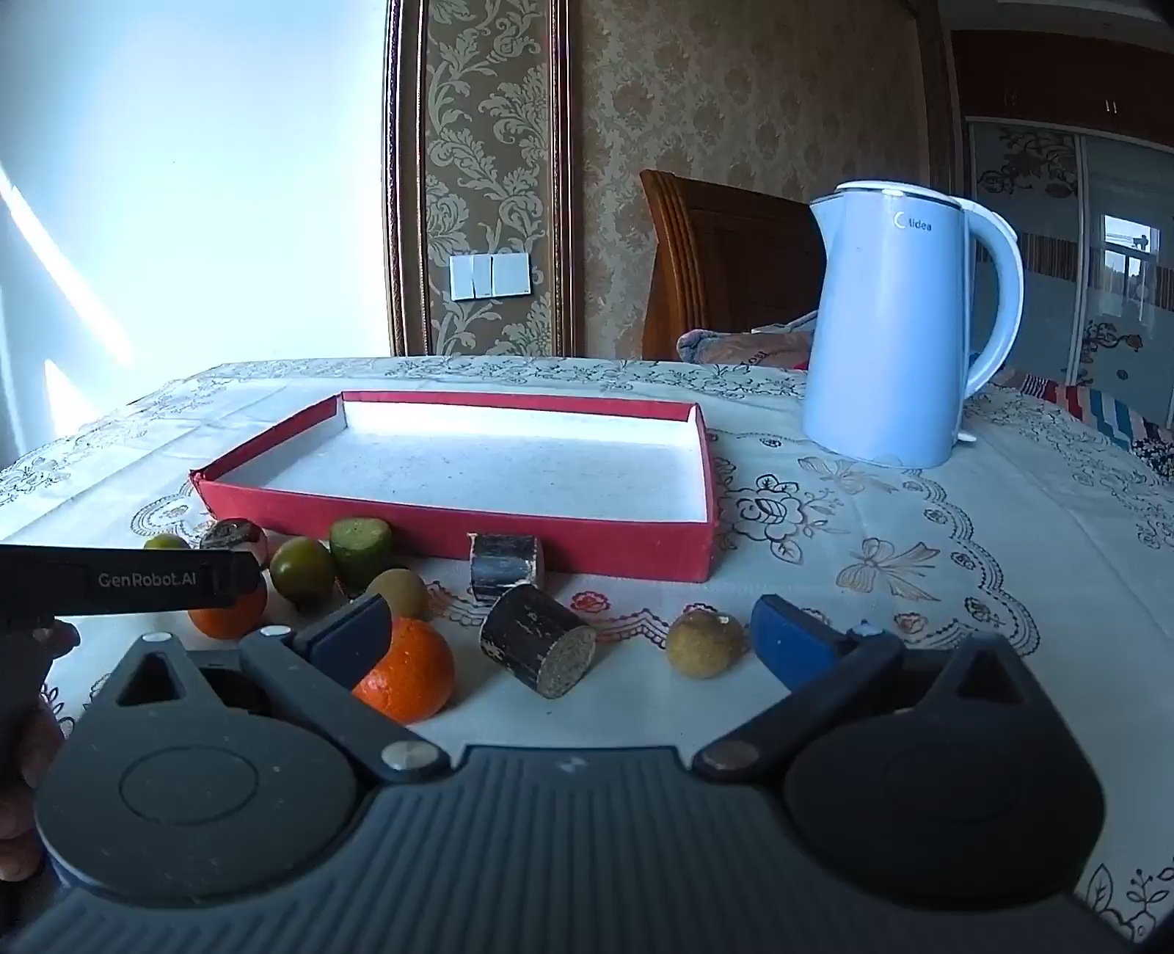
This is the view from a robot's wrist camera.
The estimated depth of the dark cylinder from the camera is 188 mm.
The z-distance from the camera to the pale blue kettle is 373 mm.
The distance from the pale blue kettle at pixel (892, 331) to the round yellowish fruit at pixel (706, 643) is 321 mm.
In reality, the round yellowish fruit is 29 mm wide.
